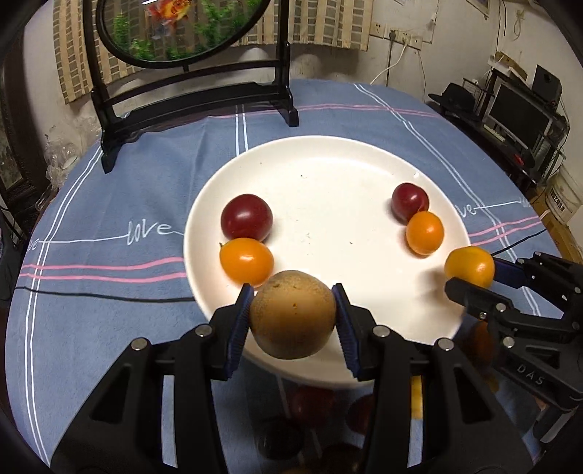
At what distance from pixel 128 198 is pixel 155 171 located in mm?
53

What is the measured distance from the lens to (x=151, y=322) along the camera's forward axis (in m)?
0.144

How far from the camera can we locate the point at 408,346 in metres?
0.064

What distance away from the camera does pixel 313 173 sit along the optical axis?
0.815ft

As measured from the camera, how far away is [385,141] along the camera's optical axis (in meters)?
0.314

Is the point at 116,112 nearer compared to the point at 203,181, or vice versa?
the point at 203,181

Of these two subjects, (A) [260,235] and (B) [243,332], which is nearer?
(B) [243,332]

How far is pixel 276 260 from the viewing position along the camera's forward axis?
18.3cm

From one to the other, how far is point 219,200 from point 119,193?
0.562 feet

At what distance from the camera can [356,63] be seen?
834 millimetres

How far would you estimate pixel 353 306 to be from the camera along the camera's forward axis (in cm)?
9.4

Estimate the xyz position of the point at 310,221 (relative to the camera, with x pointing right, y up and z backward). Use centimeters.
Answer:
(1.7, 0.9, -20.9)

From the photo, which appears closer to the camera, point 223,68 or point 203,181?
point 203,181

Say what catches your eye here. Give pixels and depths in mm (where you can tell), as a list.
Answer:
- red plum (410,201): 189 mm
- brown round fruit (293,319): 89 mm
- white plate (328,171): 250 mm
- black cable (101,296)
- orange fruit (469,265): 117 mm

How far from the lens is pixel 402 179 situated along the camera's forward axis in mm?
233

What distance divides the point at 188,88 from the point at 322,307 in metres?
1.086

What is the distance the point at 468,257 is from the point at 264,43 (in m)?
0.976

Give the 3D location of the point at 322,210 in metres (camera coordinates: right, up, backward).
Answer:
(0.030, 0.020, -0.218)
